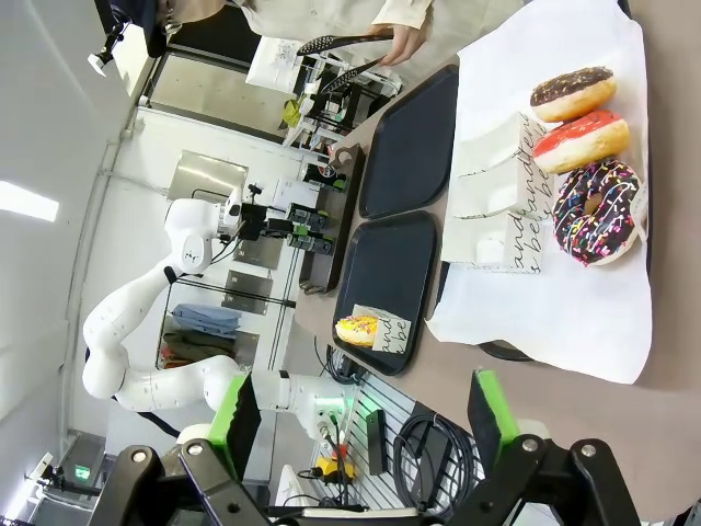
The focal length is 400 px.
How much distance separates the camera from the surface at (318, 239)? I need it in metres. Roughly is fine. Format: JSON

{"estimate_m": 1.0}

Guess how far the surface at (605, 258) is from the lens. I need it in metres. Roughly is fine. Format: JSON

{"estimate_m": 0.3}

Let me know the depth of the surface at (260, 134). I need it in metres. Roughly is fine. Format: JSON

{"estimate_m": 4.1}

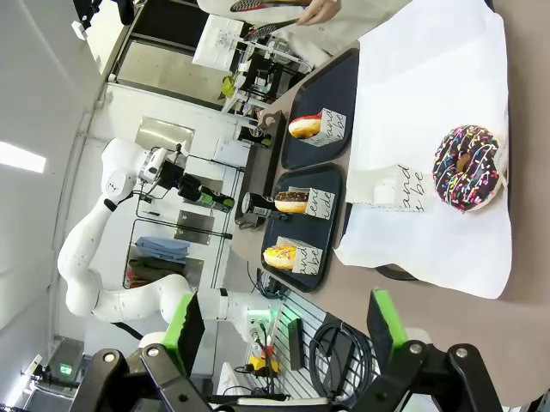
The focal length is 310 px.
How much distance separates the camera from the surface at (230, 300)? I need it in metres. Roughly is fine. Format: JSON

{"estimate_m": 1.1}

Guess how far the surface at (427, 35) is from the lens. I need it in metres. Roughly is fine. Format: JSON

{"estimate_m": 0.4}

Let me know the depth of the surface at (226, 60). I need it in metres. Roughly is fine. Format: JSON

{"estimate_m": 3.0}

